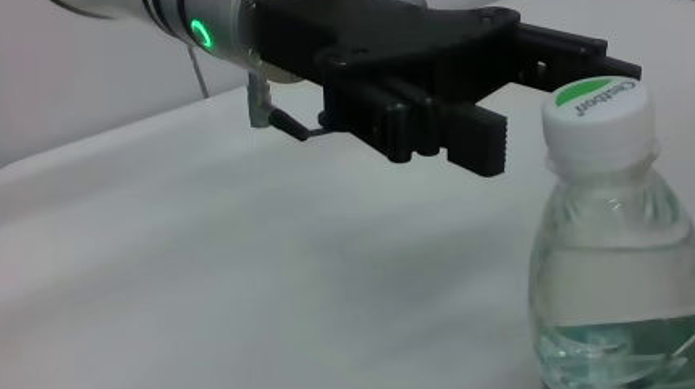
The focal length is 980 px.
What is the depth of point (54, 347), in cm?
57.4
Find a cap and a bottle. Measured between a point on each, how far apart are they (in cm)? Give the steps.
Cap: pixel (598, 121), depth ≈ 27.8 cm
Bottle: pixel (623, 296), depth ≈ 30.2 cm
Offset in the image plane ≈ 5.3 cm
Depth offset = 30.2 − 27.8 = 2.4 cm
Total distance = √(offset in the image plane² + depth offset²) = √(5.3² + 2.4²) = 5.8 cm
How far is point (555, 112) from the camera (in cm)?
28.9
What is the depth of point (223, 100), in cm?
87.1
